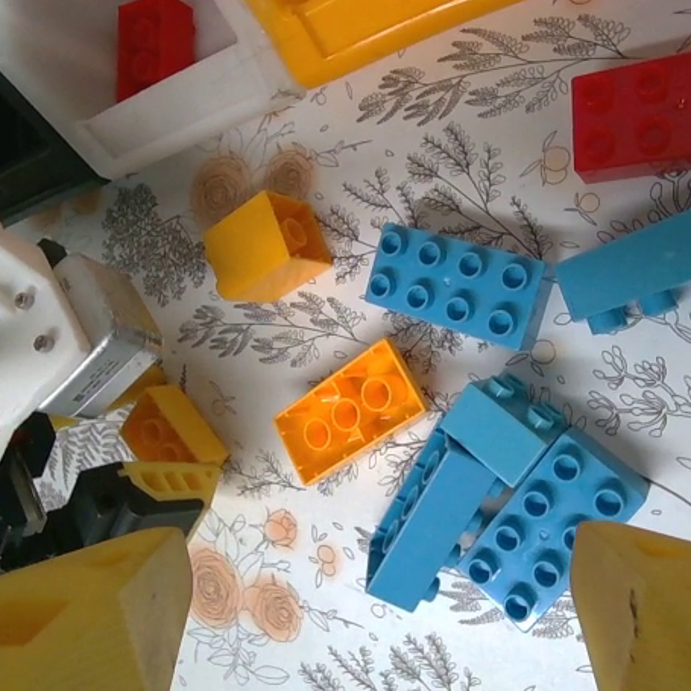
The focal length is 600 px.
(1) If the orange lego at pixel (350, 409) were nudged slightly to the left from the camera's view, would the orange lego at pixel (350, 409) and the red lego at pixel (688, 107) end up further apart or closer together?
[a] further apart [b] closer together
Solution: [a]
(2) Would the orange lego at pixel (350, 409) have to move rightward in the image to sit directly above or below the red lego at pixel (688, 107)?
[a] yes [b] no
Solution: [a]
